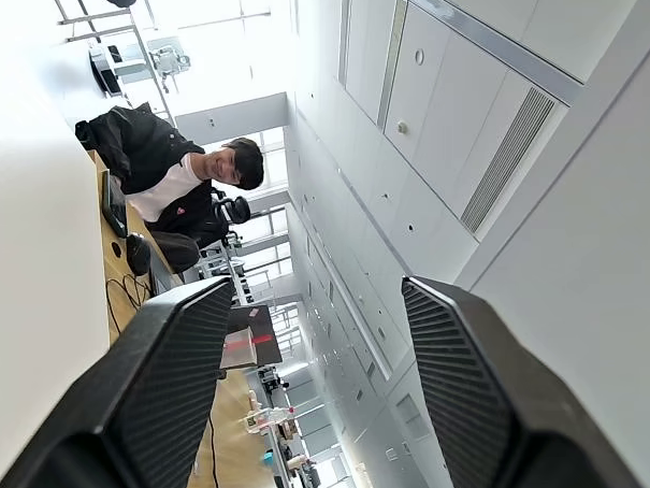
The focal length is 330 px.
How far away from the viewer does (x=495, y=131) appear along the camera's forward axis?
1792 millimetres

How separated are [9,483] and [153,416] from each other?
0.021 m

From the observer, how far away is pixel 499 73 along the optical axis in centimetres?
168.7

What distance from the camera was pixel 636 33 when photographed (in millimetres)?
1100

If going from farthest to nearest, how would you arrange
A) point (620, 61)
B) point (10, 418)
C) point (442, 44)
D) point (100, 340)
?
point (442, 44)
point (620, 61)
point (100, 340)
point (10, 418)

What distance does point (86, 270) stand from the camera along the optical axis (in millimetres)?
445

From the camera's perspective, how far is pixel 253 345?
73.5 centimetres

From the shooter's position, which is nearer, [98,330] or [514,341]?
[514,341]

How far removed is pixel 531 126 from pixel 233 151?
1.427 metres

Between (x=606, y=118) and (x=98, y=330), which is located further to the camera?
(x=606, y=118)

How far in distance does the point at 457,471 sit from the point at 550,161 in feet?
5.826

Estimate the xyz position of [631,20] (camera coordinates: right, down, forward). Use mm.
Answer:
(1017, -740, 1102)

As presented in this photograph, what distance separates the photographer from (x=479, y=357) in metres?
0.059

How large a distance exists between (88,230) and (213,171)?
0.605 metres

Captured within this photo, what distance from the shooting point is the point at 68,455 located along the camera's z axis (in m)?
0.046

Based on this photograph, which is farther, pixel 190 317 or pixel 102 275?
pixel 102 275

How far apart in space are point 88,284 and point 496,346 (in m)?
0.513

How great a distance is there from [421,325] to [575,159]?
1.715 meters

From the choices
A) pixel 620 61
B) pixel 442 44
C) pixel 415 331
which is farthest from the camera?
pixel 442 44

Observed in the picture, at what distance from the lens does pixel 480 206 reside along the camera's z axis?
2.004m

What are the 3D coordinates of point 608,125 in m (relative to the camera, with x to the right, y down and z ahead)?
(1.076, -0.449, 1.270)

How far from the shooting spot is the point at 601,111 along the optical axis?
127.1 centimetres

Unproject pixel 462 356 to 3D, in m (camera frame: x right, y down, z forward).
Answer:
(0.028, 0.023, 0.064)
